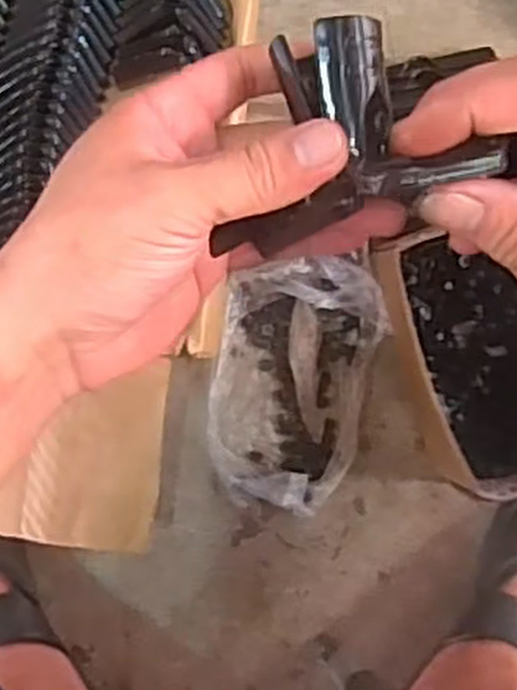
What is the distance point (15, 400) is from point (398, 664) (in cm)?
54.1

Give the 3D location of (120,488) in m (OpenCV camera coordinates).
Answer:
(-0.090, 0.091, 0.606)

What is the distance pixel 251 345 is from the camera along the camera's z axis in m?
0.743

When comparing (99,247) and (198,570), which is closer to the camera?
(99,247)

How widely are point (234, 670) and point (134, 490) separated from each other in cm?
22.2

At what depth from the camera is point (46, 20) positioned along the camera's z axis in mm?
695

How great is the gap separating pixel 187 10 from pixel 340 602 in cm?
48.9

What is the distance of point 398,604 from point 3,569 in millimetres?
307

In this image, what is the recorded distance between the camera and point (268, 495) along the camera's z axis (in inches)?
28.64

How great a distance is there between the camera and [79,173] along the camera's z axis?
29.6 cm

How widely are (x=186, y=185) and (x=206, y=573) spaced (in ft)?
1.689

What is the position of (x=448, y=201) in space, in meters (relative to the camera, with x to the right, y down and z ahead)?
(0.059, -0.045, 0.281)

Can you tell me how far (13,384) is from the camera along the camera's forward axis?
29.9 cm

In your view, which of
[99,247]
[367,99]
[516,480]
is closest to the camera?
[99,247]

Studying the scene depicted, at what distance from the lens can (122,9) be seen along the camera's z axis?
70.1 centimetres

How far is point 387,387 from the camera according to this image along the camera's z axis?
0.751m

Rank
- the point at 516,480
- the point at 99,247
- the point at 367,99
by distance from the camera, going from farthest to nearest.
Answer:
the point at 516,480
the point at 367,99
the point at 99,247

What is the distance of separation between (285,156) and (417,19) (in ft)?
1.656

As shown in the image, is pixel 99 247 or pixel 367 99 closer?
pixel 99 247

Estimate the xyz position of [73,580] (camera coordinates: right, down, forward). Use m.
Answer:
(-0.145, 0.180, 0.737)

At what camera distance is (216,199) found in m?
0.293

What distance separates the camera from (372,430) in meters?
0.759
